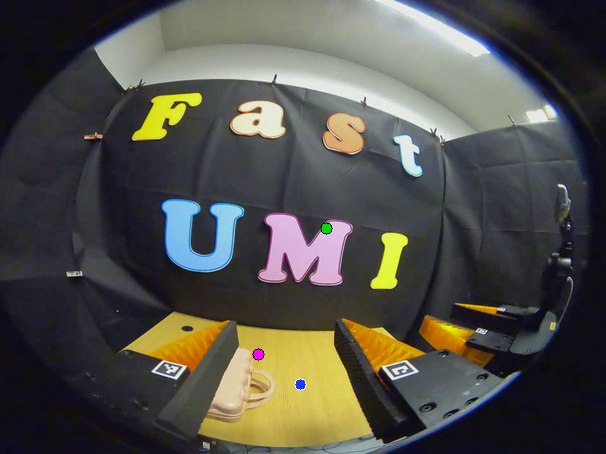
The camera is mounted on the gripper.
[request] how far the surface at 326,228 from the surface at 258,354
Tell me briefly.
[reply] ~0.641 m
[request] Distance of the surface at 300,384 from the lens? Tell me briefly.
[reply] The camera is 0.471 m from the surface at 300,384.
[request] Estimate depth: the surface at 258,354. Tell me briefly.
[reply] 0.639 m.
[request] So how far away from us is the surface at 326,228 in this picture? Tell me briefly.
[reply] Close to 0.820 m.
